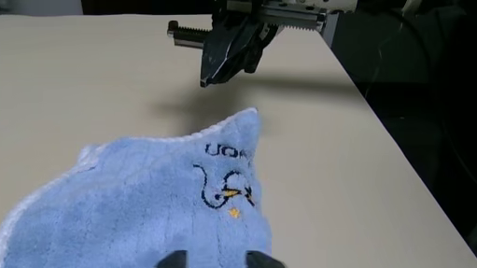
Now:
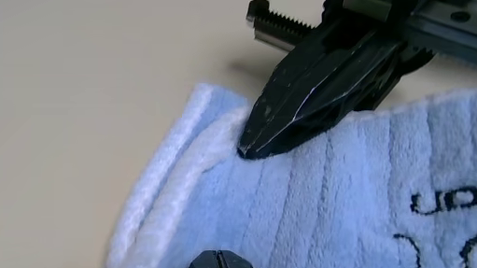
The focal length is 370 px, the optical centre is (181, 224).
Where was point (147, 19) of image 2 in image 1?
[51, 124]
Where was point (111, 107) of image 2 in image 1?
[30, 189]
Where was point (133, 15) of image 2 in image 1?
[40, 123]
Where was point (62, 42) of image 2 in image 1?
out of view
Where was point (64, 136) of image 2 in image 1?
out of view
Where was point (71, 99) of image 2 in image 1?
out of view
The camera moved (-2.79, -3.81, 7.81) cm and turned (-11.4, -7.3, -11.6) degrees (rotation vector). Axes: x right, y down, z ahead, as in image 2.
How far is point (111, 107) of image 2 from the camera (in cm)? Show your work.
In image 1: (30, 189)
Lens distortion: small
Without the rotation = (30, 189) rotated by (11.4, 7.3, 11.6) degrees = (94, 90)
Shift in x = 94 - 111 = -17 px
Pixels from centre = 94 - 181 = -87 px
Depth = (focal length * move right - pixels from centre * move ahead) / shift = (370 * (-2.79) - (-87) * 7.81) / (-17) = (-1032.3 - (-679.47)) / (-17) = -352.83 / (-17) = 20.8 cm
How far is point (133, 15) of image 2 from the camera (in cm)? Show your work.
In image 1: (40, 123)
Lens distortion: small
Without the rotation = (40, 123) rotated by (11.4, 7.3, 11.6) degrees = (114, 20)
Shift in x = 114 - 133 = -19 px
Pixels from centre = 114 - 181 = -67 px
Depth = (focal length * move right - pixels from centre * move ahead) / shift = (370 * (-2.79) - (-67) * 7.81) / (-19) = (-1032.3 - (-523.27)) / (-19) = -509.03 / (-19) = 26.8 cm
